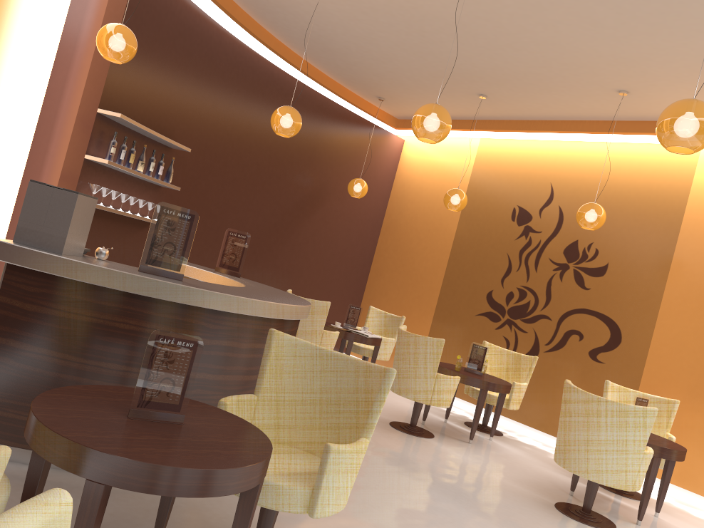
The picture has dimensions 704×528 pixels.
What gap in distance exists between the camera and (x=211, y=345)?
3650 mm

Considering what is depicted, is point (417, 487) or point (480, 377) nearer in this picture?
point (417, 487)

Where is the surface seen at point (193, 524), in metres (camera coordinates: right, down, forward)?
(-0.78, 1.28, 3.11)

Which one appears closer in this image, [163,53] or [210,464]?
[210,464]

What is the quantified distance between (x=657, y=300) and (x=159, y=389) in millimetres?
6519

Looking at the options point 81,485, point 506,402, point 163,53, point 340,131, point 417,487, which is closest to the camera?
point 81,485

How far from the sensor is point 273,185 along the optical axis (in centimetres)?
876

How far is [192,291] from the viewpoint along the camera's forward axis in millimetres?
3459

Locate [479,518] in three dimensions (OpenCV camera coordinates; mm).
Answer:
(873, 1747, 4339)

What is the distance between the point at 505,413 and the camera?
8339mm

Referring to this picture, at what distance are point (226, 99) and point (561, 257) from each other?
470 cm

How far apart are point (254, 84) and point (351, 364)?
575 centimetres

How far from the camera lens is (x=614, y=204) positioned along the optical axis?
788cm

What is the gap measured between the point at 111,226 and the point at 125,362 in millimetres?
3495

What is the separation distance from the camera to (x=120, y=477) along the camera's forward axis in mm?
1907

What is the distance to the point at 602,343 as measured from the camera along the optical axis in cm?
764

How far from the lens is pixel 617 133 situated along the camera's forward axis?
7.62 m

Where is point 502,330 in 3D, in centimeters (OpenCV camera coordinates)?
(205, 91, 861)

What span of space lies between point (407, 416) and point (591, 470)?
105 inches

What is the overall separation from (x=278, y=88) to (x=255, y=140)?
2.62 feet

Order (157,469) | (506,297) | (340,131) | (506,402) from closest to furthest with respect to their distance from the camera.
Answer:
(157,469), (506,402), (506,297), (340,131)

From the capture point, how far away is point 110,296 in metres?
3.32

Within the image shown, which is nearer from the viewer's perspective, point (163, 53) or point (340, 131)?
point (163, 53)
